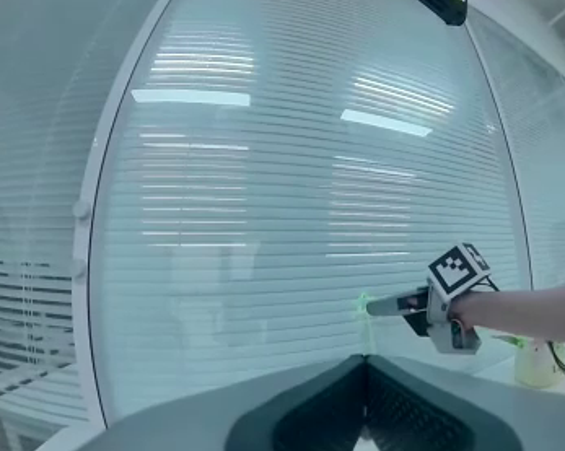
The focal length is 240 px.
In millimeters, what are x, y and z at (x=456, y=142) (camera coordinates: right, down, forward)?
(489, -254, 572)

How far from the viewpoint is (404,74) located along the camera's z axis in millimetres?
605

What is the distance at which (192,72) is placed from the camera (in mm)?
544

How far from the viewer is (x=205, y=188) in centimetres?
49.9

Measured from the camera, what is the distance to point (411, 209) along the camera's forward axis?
522 millimetres

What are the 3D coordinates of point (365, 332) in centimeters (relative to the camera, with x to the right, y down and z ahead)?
(16.3, 22.7, 46.4)

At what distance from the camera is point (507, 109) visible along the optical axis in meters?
0.631

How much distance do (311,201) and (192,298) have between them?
298mm

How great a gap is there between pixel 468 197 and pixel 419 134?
0.226 m

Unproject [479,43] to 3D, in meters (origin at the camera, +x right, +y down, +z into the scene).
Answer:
(0.790, -0.838, 0.699)

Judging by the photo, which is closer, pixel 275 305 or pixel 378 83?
pixel 275 305

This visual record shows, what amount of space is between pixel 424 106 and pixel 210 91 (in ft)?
1.855

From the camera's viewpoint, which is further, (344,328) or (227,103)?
(227,103)

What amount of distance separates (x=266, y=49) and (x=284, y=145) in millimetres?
289

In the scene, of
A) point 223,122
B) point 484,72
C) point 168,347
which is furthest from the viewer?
point 484,72

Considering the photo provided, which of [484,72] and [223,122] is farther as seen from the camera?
[484,72]

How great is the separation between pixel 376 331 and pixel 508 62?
1.346 meters

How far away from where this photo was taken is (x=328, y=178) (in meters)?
0.522

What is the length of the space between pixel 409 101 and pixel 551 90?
1.210 meters

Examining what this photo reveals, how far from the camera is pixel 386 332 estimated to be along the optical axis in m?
0.464

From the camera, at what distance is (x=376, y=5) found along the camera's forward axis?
666 mm

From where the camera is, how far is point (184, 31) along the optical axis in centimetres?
56.2

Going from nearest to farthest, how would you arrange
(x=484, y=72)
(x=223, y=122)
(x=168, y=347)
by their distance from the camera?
(x=168, y=347)
(x=223, y=122)
(x=484, y=72)
